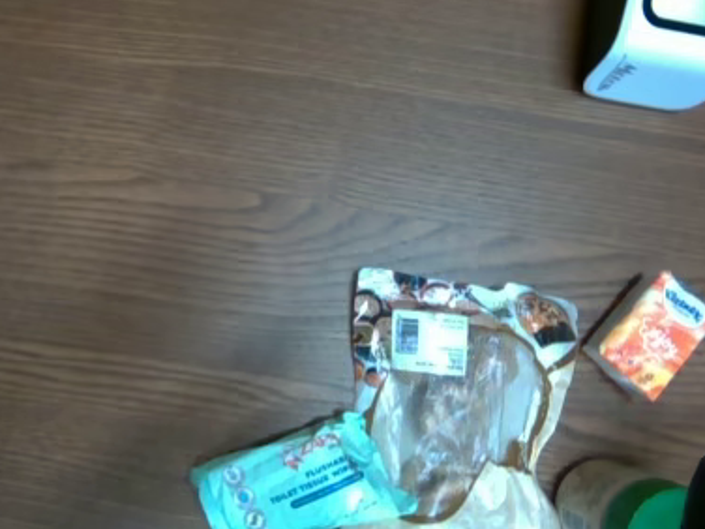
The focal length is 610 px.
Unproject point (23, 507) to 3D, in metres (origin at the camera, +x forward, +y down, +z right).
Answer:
(0.371, 0.157, -0.213)

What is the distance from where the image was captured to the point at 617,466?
1.366 ft

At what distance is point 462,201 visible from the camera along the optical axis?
44.3 centimetres

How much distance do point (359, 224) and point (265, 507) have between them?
0.20 m

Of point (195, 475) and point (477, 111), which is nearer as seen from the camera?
point (195, 475)

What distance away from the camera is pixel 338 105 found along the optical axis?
17.25 inches

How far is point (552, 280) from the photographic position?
1.463 feet

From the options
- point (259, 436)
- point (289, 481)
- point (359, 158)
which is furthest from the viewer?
point (359, 158)

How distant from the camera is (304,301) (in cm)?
41.7

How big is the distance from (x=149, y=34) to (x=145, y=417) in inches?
10.49

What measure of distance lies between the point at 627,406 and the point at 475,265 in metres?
0.15

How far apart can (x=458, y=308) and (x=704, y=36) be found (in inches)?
9.26

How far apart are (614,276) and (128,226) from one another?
34.5 cm

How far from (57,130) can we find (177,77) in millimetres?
91

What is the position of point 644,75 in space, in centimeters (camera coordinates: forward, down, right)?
(43.3, -12.8, 19.7)

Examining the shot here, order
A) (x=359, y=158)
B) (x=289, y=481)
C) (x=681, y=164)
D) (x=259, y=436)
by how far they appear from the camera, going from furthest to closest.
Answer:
(x=681, y=164), (x=359, y=158), (x=259, y=436), (x=289, y=481)

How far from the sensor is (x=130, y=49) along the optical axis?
0.42 meters

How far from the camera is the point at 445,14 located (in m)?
0.46

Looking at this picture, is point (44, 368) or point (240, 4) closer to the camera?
point (44, 368)

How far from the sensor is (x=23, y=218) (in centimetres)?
39.4

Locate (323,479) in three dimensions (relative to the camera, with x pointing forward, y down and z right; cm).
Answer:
(36.8, 13.1, -1.8)

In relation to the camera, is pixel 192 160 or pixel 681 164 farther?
pixel 681 164

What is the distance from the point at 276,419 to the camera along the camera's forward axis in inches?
15.89
